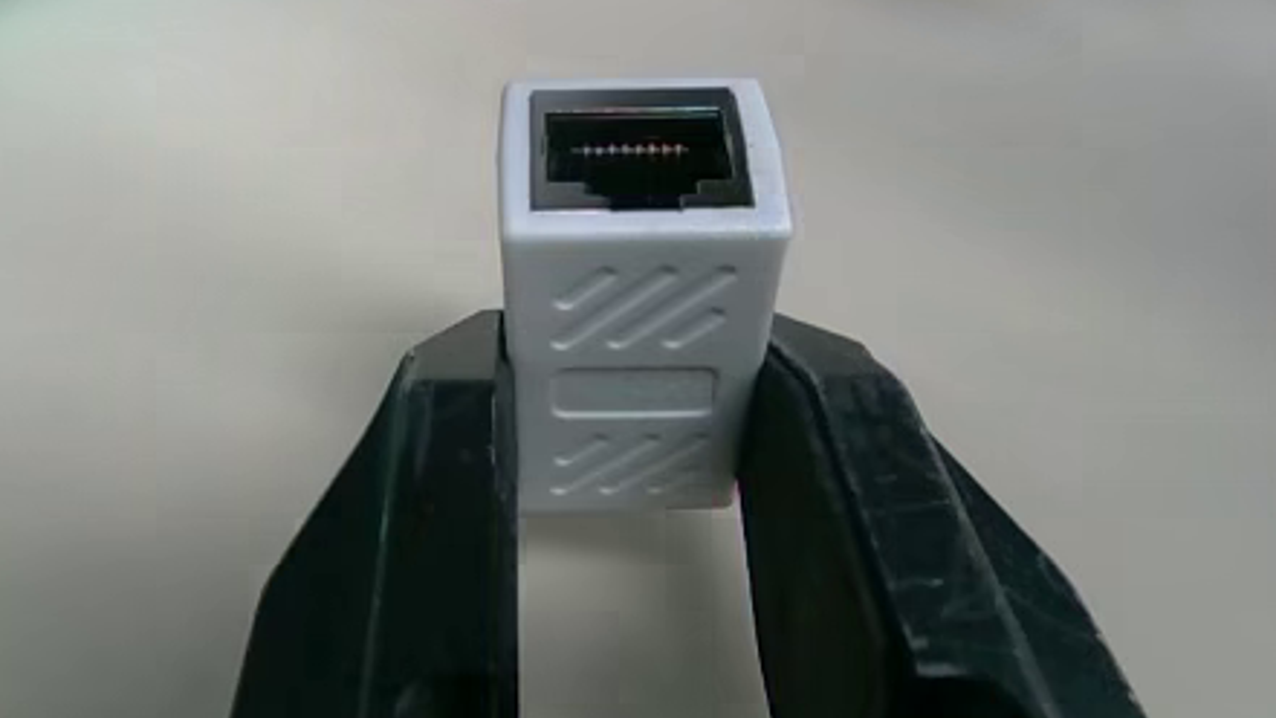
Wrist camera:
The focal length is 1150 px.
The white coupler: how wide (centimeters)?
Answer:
2.0
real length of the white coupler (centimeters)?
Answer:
3.6
